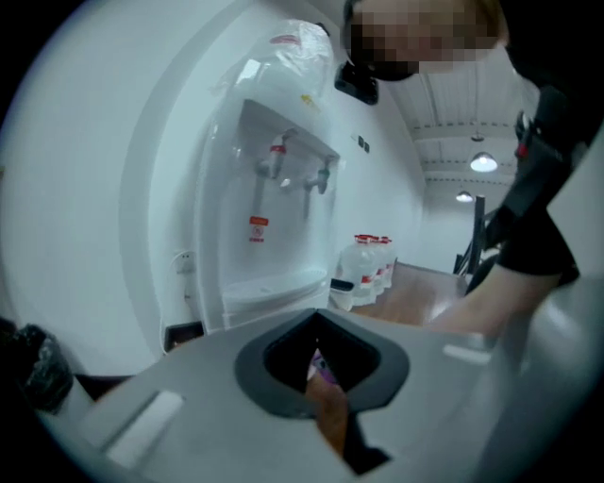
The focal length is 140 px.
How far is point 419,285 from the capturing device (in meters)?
1.41

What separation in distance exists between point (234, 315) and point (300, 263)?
0.537 ft

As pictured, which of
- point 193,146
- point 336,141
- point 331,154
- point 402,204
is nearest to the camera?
point 331,154

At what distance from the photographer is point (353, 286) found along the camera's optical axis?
85.9 cm

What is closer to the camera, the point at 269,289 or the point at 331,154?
the point at 269,289

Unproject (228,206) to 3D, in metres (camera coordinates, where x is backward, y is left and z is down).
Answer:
(-0.186, 0.111, -0.048)

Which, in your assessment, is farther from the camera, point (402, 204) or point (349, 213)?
point (402, 204)

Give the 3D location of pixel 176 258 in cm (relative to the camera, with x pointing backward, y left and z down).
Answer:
(-42.3, 49.2, 7.2)

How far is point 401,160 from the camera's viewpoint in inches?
77.61

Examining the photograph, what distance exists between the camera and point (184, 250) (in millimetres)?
443

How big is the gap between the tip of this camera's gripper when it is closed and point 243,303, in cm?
12.8

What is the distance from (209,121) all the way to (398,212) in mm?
2470

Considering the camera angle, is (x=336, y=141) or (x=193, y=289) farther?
(x=336, y=141)

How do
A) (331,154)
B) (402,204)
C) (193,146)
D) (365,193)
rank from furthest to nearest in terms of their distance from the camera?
(402,204), (365,193), (193,146), (331,154)

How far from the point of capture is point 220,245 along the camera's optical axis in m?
0.17

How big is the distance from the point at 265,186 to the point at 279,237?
9.4cm

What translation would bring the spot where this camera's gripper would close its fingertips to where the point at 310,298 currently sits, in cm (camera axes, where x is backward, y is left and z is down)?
(-19.4, -0.2, 7.8)

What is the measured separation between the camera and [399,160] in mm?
1903

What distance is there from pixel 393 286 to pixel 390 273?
0.16m

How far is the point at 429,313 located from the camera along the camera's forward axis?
2.781ft

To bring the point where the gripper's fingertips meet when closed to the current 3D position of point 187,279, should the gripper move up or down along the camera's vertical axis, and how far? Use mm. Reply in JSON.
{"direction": "down", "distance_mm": 105}

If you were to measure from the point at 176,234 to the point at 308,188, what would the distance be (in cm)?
50.6

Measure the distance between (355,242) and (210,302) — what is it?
1.00m

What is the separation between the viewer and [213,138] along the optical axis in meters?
0.14

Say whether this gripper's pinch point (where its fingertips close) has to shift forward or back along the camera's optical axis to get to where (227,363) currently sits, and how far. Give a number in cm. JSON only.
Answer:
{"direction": "back", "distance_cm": 6.4}

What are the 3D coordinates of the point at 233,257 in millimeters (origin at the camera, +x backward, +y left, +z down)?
(-206, 113, 27)

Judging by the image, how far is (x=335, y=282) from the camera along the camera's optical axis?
90.4 cm
